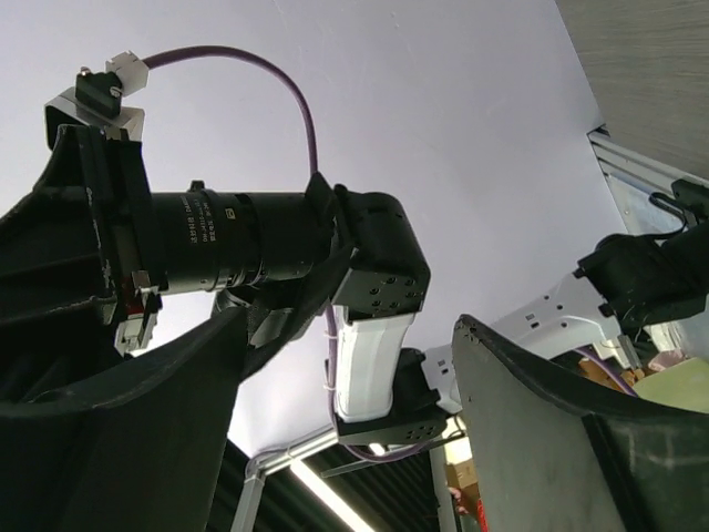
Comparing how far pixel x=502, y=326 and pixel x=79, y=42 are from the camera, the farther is pixel x=79, y=42.
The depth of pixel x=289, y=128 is 26.1 inches.
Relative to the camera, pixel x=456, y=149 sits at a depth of 26.6 inches.
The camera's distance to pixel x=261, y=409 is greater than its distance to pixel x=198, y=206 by 27.7 inches.
